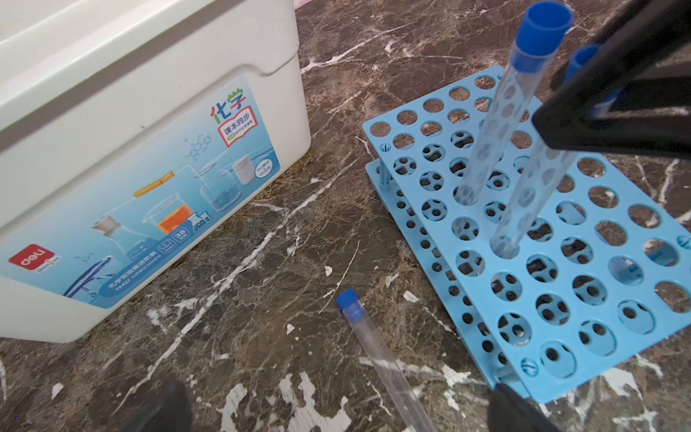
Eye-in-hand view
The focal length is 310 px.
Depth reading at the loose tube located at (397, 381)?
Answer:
20.7 centimeters.
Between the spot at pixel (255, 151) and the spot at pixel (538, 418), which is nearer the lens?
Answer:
The spot at pixel (538, 418).
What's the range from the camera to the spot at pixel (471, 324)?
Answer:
21.5 centimeters.
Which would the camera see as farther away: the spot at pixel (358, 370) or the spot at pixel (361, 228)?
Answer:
The spot at pixel (361, 228).
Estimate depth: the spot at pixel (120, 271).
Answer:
23.0 centimeters.
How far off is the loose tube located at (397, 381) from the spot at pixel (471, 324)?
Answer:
6.2 centimeters.
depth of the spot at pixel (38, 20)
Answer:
26.9 centimeters.
